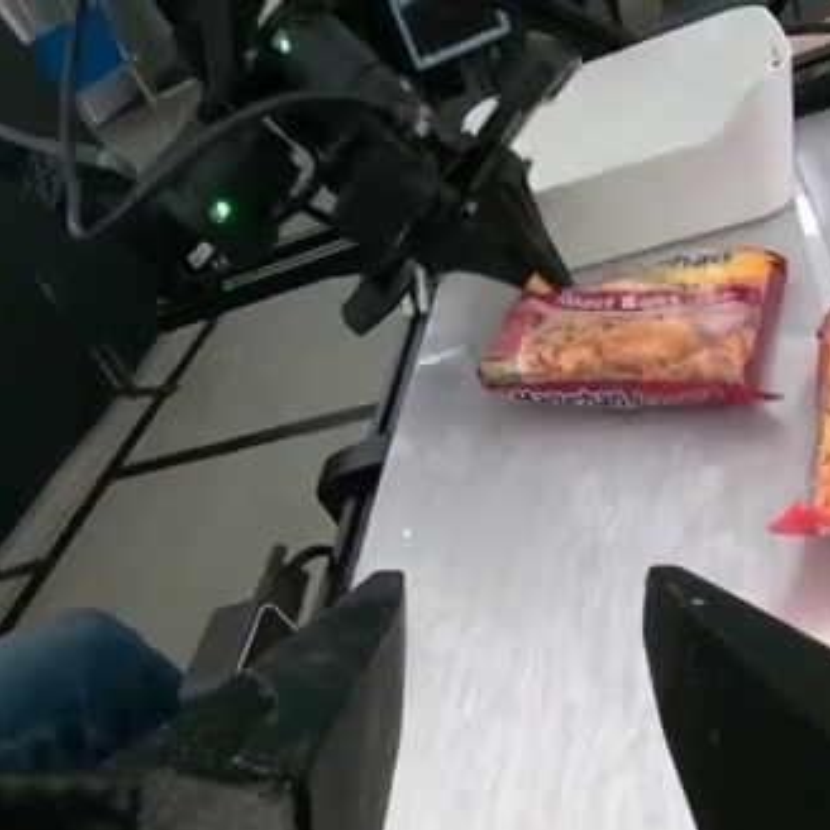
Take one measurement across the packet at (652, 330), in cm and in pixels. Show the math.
Real size ≈ 12.8 cm
Opposite edges: (497, 338), (778, 324)
Apparent size = √((778 - 497)² + (338 - 324)²) = 281 px
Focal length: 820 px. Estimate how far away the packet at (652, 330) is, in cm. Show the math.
Depth = focal length · real size / apparent size = 820 · 12.8 / 281 = 37.4 cm
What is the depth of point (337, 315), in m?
2.598
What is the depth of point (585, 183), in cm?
46.2
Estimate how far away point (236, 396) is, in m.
2.443
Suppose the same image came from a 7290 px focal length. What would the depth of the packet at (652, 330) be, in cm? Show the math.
Depth = focal length · real size / apparent size = 7290 · 12.8 / 281 = 332.1 cm
